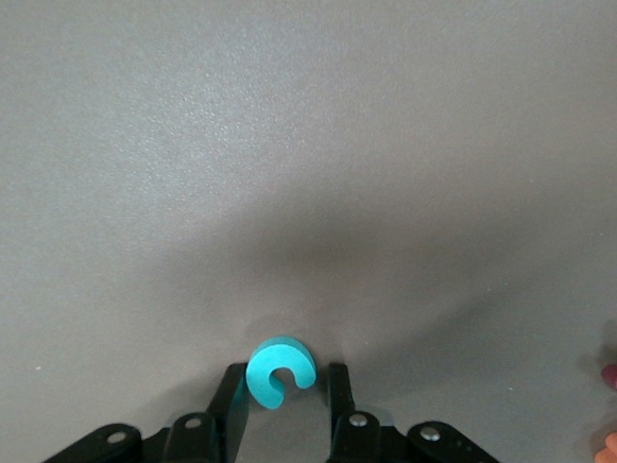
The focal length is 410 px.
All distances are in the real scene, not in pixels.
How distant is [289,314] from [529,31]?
0.440 feet

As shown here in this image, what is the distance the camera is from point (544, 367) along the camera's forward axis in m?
0.159

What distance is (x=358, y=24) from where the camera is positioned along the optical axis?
0.471 ft

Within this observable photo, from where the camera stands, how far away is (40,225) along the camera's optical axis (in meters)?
0.149

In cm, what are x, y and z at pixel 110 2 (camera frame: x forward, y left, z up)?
(14.1, 6.8, 7.9)

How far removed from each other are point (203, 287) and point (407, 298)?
0.076 m

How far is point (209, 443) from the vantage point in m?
0.107

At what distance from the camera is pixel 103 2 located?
0.464 ft

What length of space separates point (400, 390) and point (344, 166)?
3.49 inches

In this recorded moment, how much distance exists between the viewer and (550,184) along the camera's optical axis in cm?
15.1

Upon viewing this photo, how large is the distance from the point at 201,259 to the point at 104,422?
0.074 m

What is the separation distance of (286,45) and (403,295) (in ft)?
0.328

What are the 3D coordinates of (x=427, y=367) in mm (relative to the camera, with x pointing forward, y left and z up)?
(158, -46, -53)

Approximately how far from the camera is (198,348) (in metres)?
0.155

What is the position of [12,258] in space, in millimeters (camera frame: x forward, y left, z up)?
(150, 108, -10)

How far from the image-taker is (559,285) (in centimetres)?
15.5

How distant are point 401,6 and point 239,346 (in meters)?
0.136

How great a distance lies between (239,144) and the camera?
0.483 ft
